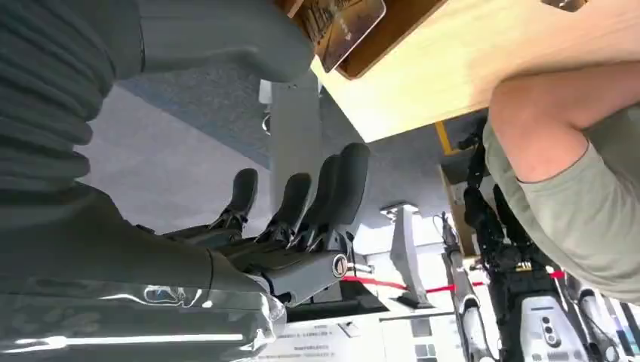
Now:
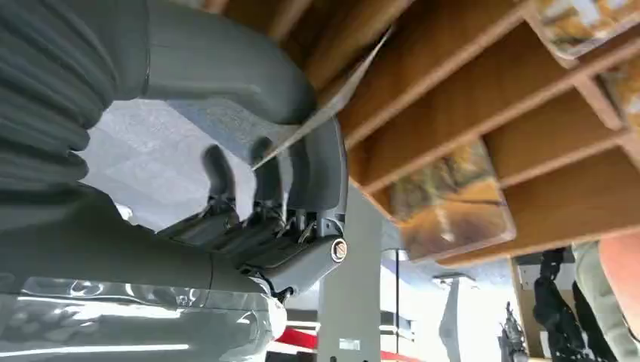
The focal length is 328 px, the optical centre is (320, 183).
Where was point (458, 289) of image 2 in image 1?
[403, 216]
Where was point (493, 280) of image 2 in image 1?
[432, 202]
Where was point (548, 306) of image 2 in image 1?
[475, 209]
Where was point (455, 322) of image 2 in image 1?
[404, 246]
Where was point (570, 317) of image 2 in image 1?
[493, 216]
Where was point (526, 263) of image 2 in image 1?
[458, 182]
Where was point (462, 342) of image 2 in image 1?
[411, 261]
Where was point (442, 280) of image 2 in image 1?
[389, 211]
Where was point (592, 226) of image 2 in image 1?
[430, 0]
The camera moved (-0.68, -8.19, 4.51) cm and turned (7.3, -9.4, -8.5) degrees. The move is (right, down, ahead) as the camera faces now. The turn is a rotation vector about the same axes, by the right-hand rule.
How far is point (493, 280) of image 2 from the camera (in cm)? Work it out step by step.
Match in image 1: (432, 202)
Lens distortion: small
Without the rotation = (432, 202) rotated by (-7.3, 9.4, 8.5) degrees = (491, 270)
Disparity in y = 270 − 280 = -10 px
Pixels from centre = 270 − 183 = 87 px
Depth = (focal length × move down − pixels from centre × move ahead) ÷ disparity = (328 × (-8.19) − 87 × 4.51) ÷ (-10) = (-2686.32 − 392.37) ÷ (-10) = -3078.69 ÷ (-10) = 307.9 cm
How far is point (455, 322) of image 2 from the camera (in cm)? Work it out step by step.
Match in image 1: (404, 246)
Lens distortion: small
Without the rotation = (404, 246) rotated by (-7.3, 9.4, 8.5) degrees = (454, 313)
Disparity in y = 313 − 322 = -9 px, too small to triangulate
Depth ≈ 292.8 cm
